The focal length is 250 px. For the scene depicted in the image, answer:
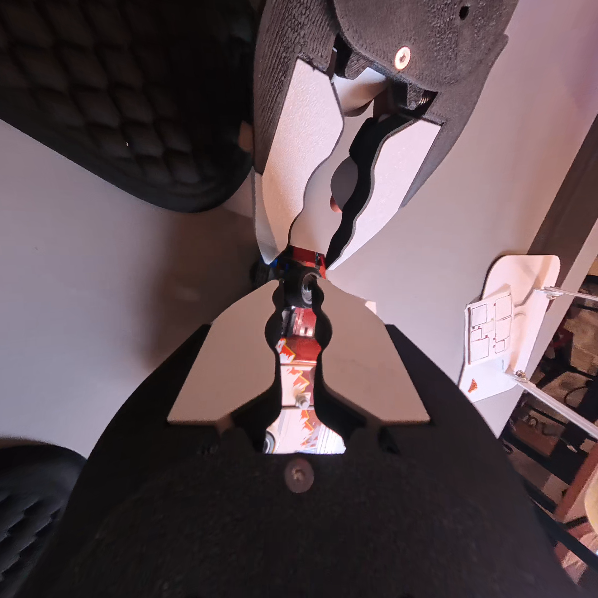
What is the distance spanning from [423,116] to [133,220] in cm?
17.1

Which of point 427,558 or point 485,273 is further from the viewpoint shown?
point 485,273

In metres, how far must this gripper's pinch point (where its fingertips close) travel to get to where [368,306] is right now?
0.11

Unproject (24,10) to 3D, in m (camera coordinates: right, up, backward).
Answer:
(-0.119, 0.125, -0.108)

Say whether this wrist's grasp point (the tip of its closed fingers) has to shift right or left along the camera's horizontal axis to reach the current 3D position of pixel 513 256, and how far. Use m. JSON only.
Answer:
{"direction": "right", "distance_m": 0.278}

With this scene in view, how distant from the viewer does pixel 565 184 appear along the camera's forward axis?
1.089 ft

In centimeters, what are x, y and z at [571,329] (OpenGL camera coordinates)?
(238.3, -26.5, -219.0)

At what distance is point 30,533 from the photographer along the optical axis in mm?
169

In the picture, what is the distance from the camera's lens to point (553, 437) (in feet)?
4.03

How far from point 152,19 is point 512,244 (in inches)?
15.99

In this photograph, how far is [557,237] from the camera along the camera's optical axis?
361 millimetres

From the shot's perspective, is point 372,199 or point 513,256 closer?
point 372,199

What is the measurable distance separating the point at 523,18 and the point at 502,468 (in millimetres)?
383

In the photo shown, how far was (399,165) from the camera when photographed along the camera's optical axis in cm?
12.4

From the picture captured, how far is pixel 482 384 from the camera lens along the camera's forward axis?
38.7 cm

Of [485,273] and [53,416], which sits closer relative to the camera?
[53,416]

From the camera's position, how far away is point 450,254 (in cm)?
28.5

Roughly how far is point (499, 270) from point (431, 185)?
16.6 centimetres

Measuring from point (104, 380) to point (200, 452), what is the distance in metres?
0.17

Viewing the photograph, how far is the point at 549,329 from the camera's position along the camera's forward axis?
433mm

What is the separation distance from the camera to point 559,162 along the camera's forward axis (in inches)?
12.35

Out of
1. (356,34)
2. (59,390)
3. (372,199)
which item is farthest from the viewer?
(59,390)

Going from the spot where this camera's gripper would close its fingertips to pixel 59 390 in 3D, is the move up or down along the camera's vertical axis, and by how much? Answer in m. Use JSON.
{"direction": "down", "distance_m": 0.070}

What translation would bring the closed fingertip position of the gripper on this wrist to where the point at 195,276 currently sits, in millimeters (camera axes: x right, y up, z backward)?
(-76, 8, -40)

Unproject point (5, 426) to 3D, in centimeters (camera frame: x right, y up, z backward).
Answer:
(-19.0, -8.3, -16.3)

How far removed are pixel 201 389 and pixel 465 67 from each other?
150 mm

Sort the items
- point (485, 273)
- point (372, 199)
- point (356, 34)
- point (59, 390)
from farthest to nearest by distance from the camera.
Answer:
point (485, 273) > point (59, 390) > point (372, 199) > point (356, 34)
